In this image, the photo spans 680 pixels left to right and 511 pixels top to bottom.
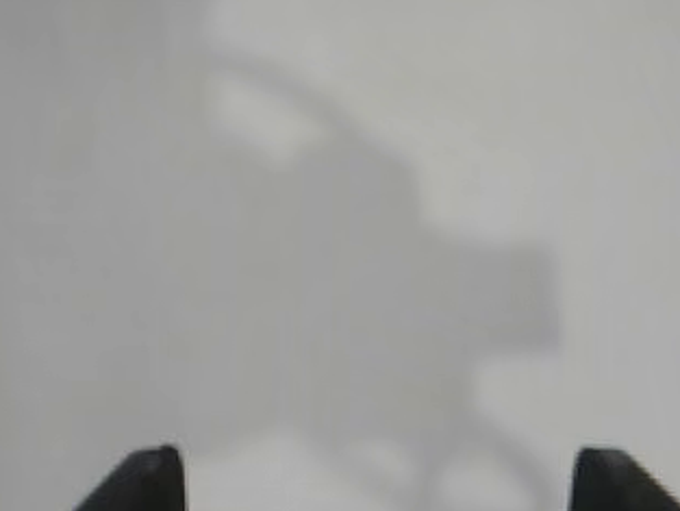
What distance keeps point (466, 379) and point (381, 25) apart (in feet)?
0.23

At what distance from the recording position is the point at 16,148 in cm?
21.3

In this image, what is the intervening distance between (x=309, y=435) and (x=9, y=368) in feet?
0.20

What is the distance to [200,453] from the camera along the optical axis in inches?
8.14

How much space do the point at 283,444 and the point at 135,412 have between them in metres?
0.03

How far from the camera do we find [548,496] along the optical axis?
20.2 cm

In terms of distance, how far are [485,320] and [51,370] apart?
8.5 cm

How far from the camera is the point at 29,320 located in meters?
0.21

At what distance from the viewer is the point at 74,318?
210 mm

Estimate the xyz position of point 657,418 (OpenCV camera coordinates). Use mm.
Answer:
(60, 31, 202)

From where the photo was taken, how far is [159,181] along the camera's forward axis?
21.1cm

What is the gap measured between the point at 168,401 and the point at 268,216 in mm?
41

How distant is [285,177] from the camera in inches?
8.25

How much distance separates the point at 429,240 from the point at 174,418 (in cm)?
6.0

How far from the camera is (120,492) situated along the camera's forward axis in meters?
0.10

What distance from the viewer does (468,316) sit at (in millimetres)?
205

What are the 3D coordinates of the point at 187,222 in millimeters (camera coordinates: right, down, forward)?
(-30, -6, 210)

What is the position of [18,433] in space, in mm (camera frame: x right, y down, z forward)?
(-62, 34, 209)
